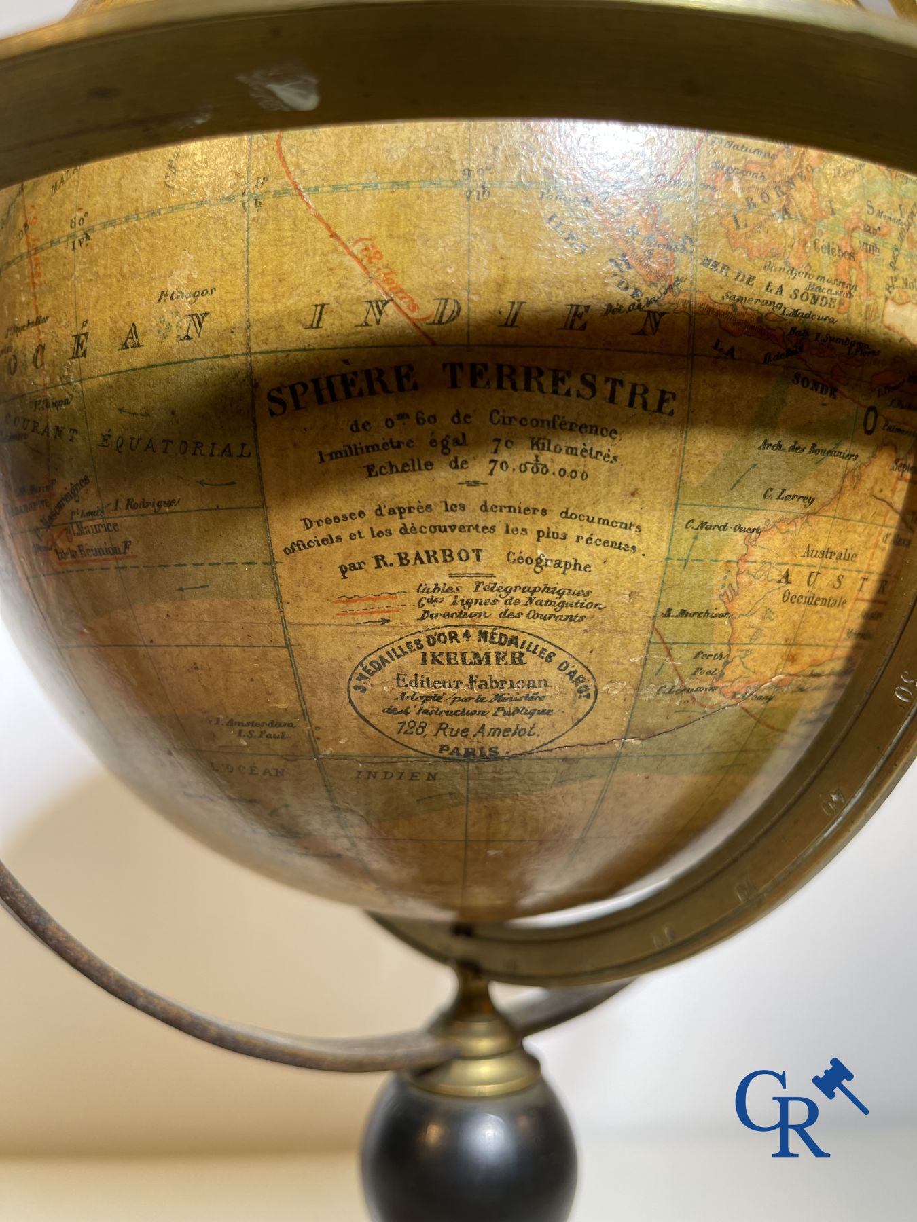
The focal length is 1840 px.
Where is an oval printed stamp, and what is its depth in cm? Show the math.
Location: (472, 693)
Endpoints: (348, 690), (594, 693)
Size in the image = √((594 - 348)² + (693 - 690)²) = 246 px
Physical size ≈ 3.3 cm
Depth = focal length · physical size / size in the image = 1840 · 3.3 / 246 = 24.7 cm
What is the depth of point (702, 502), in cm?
23.9
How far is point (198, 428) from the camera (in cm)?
23.9
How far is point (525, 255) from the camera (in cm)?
23.0
